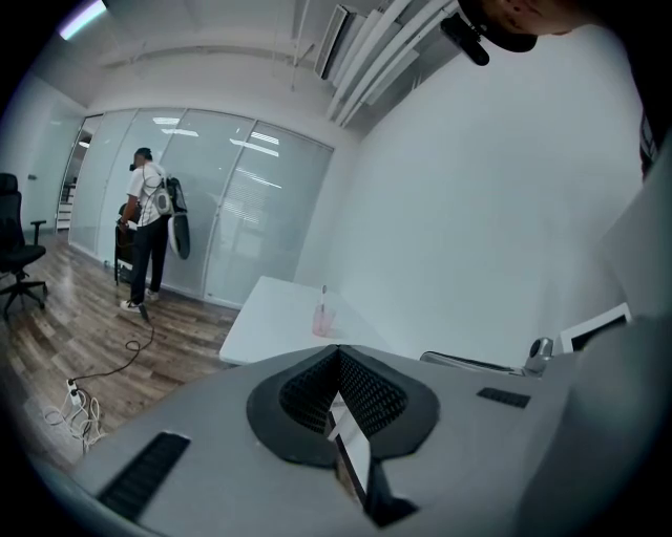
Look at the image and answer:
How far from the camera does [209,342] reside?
43.30 inches

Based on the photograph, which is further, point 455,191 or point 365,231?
point 365,231

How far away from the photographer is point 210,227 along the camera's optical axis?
5.127 feet

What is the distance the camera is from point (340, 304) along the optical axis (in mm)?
986

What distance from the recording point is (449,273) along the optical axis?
19.20 inches

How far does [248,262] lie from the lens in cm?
179.0

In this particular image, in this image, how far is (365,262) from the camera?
3.406 ft

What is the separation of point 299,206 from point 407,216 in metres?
1.478

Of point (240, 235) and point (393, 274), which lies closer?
point (393, 274)

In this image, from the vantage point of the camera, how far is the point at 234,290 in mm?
1783

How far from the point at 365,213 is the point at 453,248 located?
84.2cm

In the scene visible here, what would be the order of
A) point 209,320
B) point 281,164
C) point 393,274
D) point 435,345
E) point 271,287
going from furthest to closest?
1. point 281,164
2. point 209,320
3. point 271,287
4. point 393,274
5. point 435,345

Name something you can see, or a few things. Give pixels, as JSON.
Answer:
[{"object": "toothbrush", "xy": [323, 293]}, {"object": "person", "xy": [148, 231]}]

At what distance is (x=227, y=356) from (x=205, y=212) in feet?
6.500

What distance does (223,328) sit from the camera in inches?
53.24

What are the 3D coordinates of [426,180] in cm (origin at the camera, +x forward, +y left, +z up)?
(67.8, -45.0, 43.9)

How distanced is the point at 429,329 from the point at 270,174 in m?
2.138

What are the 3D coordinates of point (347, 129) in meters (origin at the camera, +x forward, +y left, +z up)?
(1.832, -0.136, 1.973)
